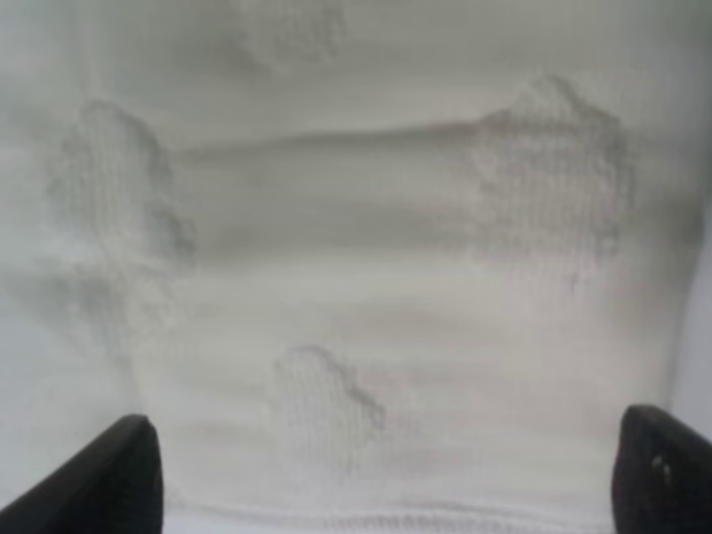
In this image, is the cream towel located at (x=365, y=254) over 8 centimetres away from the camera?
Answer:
yes
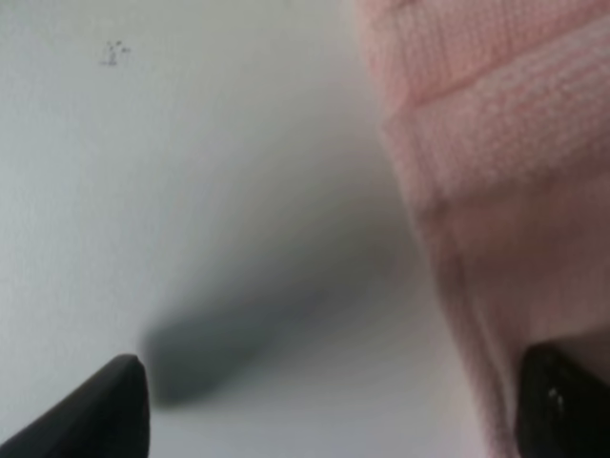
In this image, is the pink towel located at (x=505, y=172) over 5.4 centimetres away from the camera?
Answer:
yes
